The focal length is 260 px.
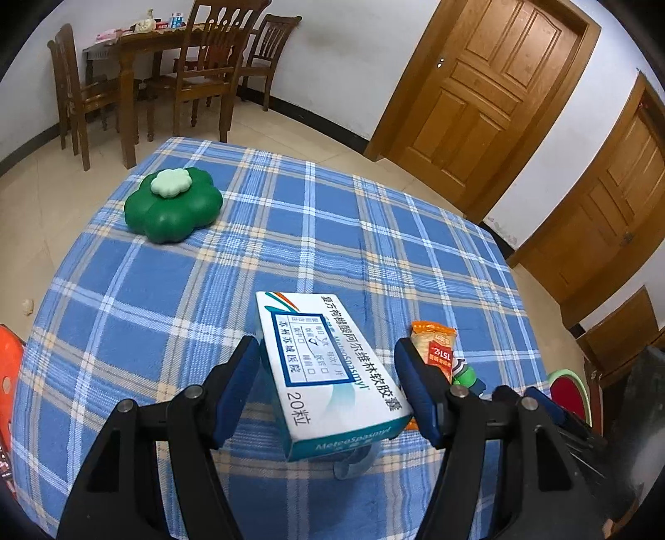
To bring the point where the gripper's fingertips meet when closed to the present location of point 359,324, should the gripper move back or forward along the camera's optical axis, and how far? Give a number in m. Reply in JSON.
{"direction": "forward", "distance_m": 0.072}

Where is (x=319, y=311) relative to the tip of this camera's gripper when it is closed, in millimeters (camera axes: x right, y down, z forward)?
(-5, -15, 10)

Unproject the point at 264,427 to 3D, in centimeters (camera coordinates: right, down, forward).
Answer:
(-4.0, 9.3, 13.3)

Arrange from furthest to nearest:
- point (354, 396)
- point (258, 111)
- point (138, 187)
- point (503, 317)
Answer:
point (258, 111), point (503, 317), point (138, 187), point (354, 396)

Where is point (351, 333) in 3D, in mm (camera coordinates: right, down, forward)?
(11, 30, 128)

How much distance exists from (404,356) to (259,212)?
0.653 feet

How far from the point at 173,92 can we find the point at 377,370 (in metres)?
1.36

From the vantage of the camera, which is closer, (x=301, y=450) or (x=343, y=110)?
(x=301, y=450)

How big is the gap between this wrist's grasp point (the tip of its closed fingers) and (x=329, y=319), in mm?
12

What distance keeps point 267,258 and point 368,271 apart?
93 mm

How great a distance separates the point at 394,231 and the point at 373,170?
1.55m

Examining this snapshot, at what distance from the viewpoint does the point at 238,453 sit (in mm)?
118

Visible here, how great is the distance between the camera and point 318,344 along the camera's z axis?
115 millimetres

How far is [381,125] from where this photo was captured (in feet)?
5.11

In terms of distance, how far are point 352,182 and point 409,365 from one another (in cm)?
29.0

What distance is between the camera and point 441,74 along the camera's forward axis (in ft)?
4.11

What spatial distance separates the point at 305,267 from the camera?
218mm

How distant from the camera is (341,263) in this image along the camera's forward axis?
0.24 m

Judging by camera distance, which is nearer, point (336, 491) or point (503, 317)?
point (336, 491)

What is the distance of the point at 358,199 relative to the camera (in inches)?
12.31

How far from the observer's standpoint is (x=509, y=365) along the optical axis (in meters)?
0.23

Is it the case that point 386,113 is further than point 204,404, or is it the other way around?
point 386,113

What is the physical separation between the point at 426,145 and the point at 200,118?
67.70 inches

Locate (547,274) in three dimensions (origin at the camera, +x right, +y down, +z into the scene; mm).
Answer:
(1851, -2, 1583)

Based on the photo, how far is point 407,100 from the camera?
4.657 ft

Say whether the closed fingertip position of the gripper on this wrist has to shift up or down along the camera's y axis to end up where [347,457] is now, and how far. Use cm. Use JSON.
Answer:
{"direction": "down", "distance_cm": 8.1}

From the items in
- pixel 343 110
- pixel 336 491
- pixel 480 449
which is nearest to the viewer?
pixel 480 449
